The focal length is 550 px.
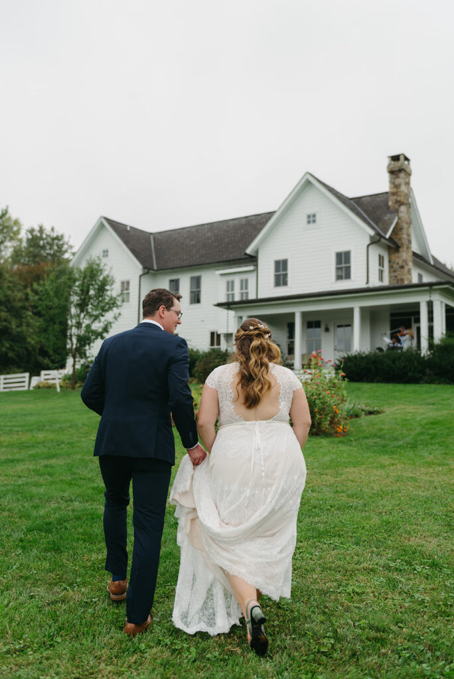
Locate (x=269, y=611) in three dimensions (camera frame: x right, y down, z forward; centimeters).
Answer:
(30, 192, 391)

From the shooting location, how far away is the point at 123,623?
3686mm

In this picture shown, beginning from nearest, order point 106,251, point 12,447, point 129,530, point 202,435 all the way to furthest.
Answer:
point 202,435 < point 129,530 < point 12,447 < point 106,251

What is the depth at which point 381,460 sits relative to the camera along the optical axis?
879 centimetres

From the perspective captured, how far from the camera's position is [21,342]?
36375 mm

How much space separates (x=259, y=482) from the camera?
3.58 metres

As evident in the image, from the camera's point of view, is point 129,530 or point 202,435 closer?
point 202,435

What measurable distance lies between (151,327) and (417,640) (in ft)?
8.61

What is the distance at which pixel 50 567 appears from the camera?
15.2 ft

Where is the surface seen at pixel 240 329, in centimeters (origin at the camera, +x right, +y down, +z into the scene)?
(9, -7, 383)

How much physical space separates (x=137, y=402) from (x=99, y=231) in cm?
3245

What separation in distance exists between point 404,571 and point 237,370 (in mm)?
2345

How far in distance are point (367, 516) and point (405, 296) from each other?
16849 mm

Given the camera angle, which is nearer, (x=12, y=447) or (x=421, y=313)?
(x=12, y=447)

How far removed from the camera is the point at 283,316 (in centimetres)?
2770

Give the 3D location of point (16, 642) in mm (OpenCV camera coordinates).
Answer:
(-1272, 1839, 3359)

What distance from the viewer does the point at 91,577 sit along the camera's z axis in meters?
4.46

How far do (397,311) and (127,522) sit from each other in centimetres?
2121

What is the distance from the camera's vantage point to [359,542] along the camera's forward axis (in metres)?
5.26

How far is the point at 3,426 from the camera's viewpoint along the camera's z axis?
12.6 metres

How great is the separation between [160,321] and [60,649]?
6.98 feet

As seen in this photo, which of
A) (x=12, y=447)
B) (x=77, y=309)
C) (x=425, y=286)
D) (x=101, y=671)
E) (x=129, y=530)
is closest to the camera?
(x=101, y=671)

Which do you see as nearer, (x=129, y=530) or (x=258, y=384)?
(x=258, y=384)
